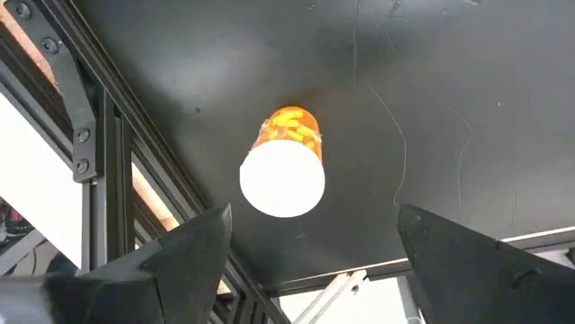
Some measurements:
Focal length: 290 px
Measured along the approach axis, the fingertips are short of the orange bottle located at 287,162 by 1.5 inches.
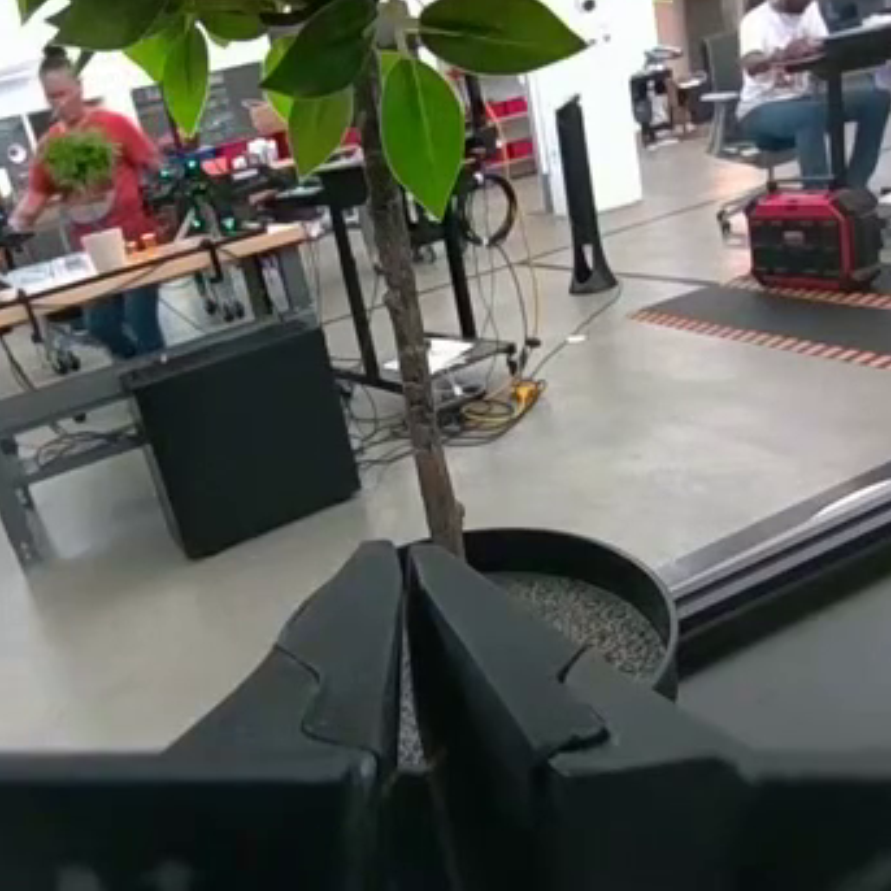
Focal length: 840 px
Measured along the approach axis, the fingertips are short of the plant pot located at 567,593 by 5.6 inches.
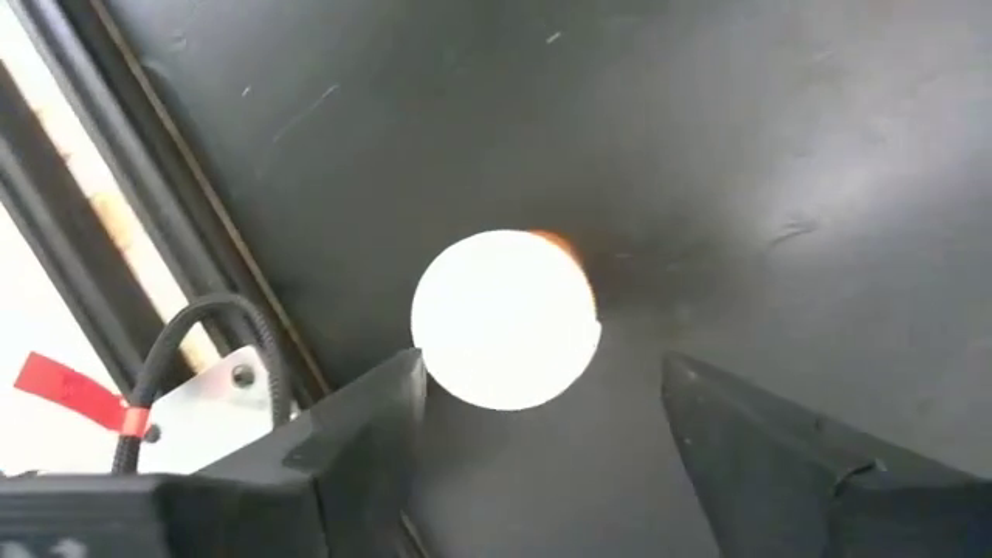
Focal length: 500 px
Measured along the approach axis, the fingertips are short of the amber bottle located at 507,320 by 0.5 inches.
